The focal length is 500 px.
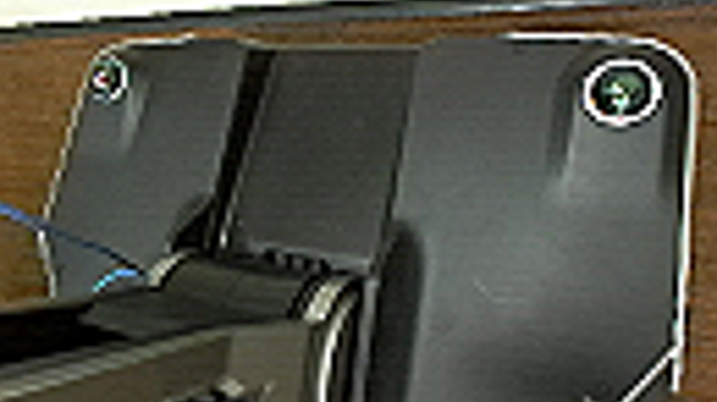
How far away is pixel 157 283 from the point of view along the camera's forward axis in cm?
41.0

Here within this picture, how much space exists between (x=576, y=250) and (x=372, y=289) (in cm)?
16.6

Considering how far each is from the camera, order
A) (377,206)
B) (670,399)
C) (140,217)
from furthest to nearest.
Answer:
(140,217) → (377,206) → (670,399)

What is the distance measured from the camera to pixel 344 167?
50.8 centimetres

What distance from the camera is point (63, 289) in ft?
1.826

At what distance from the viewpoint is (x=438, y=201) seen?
17.12 inches

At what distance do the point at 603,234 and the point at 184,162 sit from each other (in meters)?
0.413

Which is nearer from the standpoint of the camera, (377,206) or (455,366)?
(455,366)

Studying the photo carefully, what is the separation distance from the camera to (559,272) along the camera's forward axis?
0.398 meters

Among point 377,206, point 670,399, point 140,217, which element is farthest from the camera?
point 140,217

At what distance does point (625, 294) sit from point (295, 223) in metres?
0.302

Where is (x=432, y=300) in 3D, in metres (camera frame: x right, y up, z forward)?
(0.062, -0.083, 0.418)

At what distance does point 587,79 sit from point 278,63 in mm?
332

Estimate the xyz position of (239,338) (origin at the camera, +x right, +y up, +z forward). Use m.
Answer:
(-0.068, -0.079, 0.285)

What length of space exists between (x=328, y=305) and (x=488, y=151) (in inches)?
7.57

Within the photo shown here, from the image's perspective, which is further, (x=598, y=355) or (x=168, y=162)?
(x=168, y=162)

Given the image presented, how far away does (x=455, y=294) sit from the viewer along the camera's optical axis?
415 mm

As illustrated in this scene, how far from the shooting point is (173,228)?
515 mm

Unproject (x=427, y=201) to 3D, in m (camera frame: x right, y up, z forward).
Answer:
(0.060, 0.000, 0.437)

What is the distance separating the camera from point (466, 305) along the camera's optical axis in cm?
41.2

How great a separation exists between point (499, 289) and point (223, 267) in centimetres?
22.6

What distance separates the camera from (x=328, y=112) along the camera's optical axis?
53.5cm

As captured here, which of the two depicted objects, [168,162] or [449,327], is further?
[168,162]
